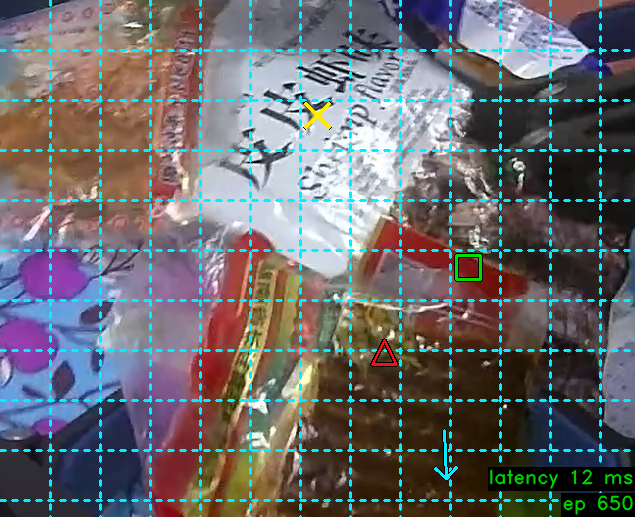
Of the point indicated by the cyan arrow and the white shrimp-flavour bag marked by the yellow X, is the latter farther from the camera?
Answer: Yep.
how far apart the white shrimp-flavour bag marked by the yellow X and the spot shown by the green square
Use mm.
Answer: About 73 mm.
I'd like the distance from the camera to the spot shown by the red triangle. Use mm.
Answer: About 155 mm.
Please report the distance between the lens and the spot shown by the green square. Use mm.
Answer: About 171 mm.
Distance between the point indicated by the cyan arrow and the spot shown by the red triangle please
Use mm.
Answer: About 33 mm.
